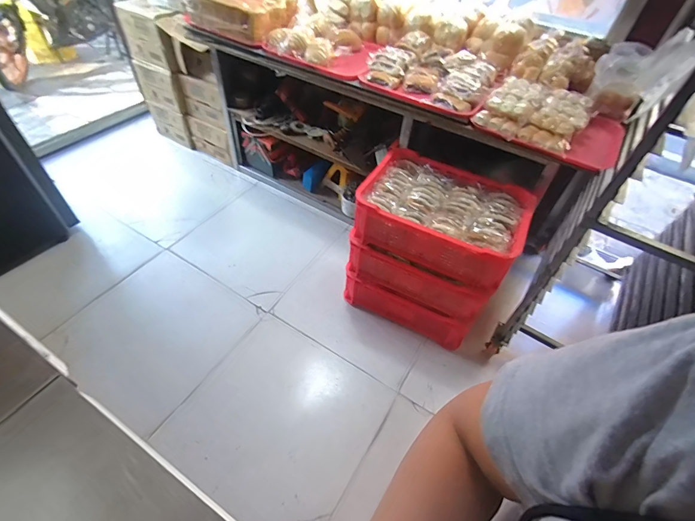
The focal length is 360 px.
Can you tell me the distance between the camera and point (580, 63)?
112.4 centimetres

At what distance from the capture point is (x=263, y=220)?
1.69 metres

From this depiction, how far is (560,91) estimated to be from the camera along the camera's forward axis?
103.7 cm

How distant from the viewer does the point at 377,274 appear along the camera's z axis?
4.138ft

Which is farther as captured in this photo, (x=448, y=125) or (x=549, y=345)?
(x=549, y=345)

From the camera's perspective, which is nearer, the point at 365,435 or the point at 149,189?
the point at 365,435

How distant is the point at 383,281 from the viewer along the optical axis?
127.8 centimetres

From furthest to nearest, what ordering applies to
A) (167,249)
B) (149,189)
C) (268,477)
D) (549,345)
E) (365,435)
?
(149,189) → (167,249) → (549,345) → (365,435) → (268,477)

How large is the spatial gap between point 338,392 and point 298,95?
1.21 meters

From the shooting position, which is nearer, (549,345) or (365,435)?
(365,435)

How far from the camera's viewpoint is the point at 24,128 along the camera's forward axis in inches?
81.39

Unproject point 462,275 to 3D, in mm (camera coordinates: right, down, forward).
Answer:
(351, 45, 1104)

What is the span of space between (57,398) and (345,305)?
1014 mm

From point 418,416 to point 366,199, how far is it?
0.73m

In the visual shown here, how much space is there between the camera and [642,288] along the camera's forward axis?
4.174 feet

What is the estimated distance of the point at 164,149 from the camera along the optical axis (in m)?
2.01

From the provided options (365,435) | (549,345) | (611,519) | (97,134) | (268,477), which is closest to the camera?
(611,519)

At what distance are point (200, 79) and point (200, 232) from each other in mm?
701

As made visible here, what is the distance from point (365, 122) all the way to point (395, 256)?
0.67 m

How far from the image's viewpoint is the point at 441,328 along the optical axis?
1284mm

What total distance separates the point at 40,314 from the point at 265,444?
905mm

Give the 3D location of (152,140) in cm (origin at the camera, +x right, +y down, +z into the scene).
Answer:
(-110.7, -68.0, 204.0)

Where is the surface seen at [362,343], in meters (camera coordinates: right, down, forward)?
(0.054, 0.306, 1.322)
